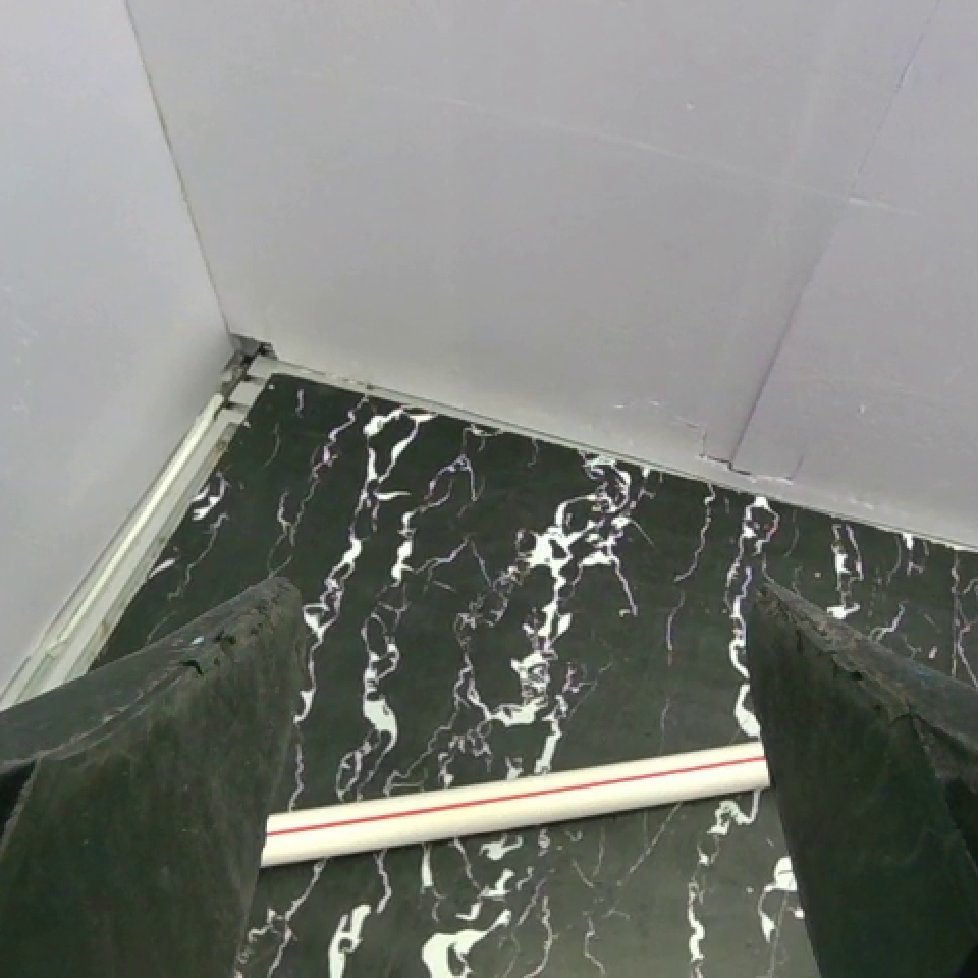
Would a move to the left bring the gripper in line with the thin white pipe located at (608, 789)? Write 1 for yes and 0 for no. 0
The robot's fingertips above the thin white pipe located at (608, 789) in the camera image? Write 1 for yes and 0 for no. 1
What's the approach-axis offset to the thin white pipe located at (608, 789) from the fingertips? roughly 4.0 in
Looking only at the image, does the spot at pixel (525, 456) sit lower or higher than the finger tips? higher
